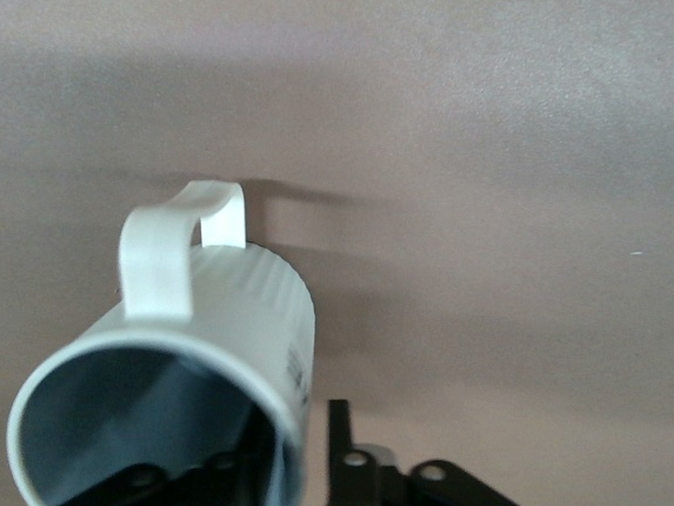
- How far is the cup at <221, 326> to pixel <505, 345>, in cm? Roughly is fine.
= 15
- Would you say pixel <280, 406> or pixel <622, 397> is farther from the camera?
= pixel <622, 397>
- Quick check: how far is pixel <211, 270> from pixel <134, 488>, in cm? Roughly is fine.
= 8
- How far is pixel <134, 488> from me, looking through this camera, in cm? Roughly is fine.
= 10
